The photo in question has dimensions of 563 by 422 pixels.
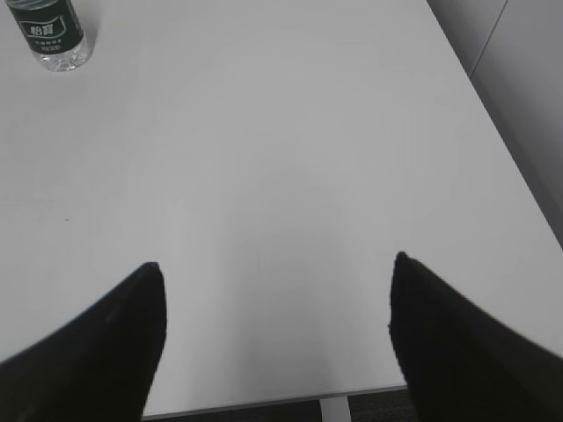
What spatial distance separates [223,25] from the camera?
56.4 centimetres

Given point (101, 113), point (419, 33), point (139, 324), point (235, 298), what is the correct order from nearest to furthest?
1. point (139, 324)
2. point (235, 298)
3. point (101, 113)
4. point (419, 33)

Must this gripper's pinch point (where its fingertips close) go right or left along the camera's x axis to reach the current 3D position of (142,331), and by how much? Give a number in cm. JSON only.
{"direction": "left", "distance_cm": 3.1}

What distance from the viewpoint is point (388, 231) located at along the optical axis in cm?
39.3

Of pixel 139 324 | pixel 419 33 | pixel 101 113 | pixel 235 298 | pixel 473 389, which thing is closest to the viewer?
pixel 473 389

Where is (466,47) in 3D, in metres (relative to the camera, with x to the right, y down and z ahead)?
(0.249, -0.200, 0.591)

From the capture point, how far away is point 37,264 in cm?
35.8

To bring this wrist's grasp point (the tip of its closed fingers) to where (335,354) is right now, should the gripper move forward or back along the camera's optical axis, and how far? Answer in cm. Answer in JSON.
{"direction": "forward", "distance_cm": 20.7}

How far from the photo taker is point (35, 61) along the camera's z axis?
1.650ft

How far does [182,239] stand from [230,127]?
0.141 m

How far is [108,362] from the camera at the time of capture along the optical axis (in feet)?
0.271

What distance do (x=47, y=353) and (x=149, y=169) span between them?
36.1 cm

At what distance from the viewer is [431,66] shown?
534mm

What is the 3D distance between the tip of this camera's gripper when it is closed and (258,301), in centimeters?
23.7

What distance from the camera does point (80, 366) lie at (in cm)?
7.2

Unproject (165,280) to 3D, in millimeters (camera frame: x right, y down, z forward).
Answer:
(-97, 71, 356)

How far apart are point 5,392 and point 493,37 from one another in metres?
0.603

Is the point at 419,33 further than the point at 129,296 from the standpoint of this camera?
Yes

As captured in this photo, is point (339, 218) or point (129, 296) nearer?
point (129, 296)

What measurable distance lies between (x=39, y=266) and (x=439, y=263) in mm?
337

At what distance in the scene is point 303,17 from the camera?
1.915ft

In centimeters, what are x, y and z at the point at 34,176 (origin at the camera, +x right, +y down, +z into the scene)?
(-23.4, -1.8, 41.0)

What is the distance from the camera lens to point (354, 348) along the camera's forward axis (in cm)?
33.2

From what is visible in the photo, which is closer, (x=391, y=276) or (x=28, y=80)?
(x=391, y=276)

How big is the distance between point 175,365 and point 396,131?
1.038 ft

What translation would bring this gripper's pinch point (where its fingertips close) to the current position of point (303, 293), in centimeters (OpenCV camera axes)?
(1.8, 5.5, 23.4)

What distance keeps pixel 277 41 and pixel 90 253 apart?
0.343 metres
